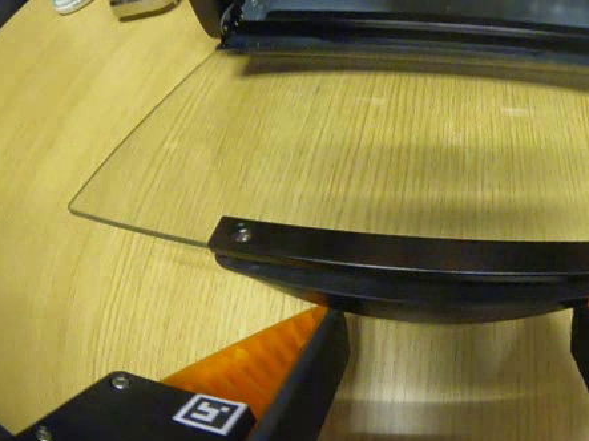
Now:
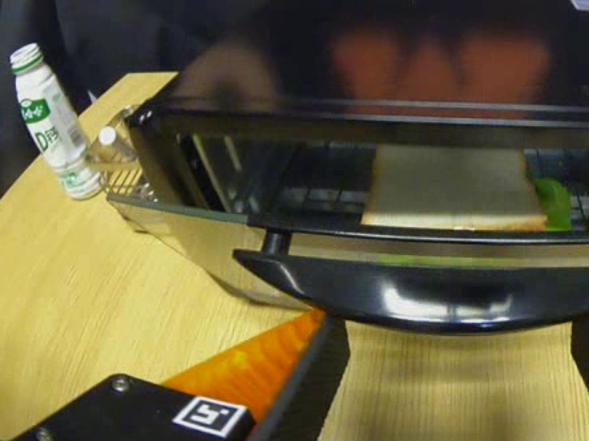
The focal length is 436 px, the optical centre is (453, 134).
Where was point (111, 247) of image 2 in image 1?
[93, 46]
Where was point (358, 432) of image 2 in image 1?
[334, 190]
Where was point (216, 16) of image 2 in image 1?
out of view
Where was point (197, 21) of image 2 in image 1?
out of view
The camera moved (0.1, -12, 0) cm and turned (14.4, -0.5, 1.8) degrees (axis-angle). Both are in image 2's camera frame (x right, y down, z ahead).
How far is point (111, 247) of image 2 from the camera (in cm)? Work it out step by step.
In image 1: (93, 46)
Lens distortion: too large to triangulate
Depth by eye ≈ 29.7 cm
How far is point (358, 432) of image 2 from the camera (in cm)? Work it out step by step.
In image 1: (334, 190)
Lens distortion: too large to triangulate
Depth by eye ≈ 19.8 cm
